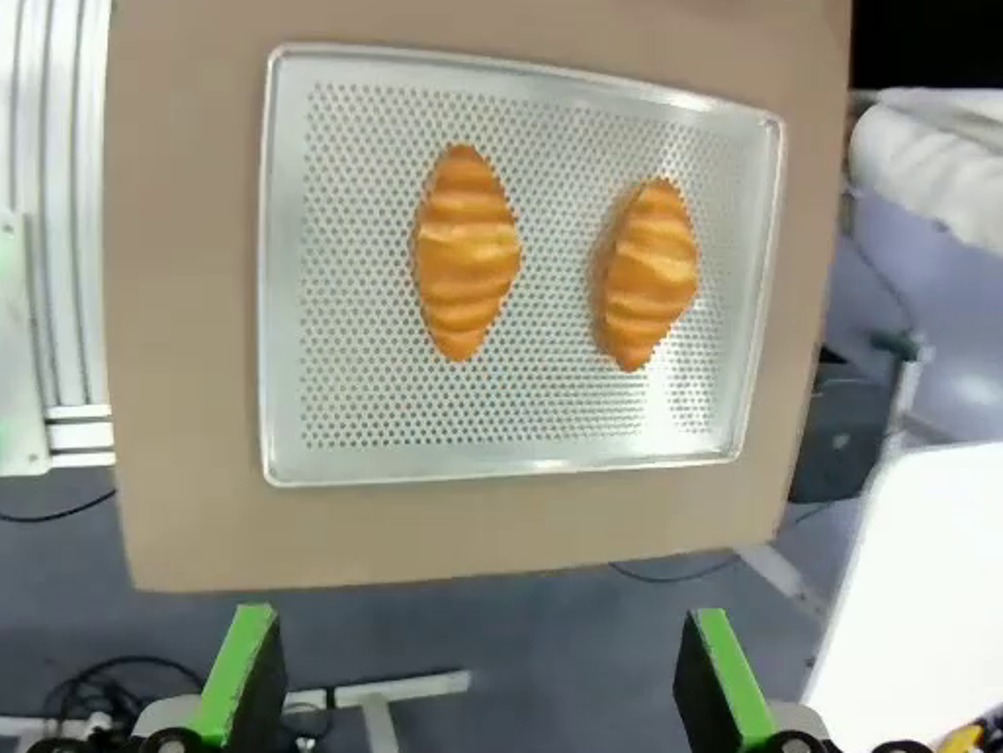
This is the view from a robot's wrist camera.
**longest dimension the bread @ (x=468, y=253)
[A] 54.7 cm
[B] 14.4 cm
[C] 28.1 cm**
B

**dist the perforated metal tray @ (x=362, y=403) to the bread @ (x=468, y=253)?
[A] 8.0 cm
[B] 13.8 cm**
B

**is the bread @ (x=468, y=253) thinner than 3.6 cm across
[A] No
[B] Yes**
A

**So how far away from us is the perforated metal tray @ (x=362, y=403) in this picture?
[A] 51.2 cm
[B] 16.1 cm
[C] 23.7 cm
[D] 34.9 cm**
A

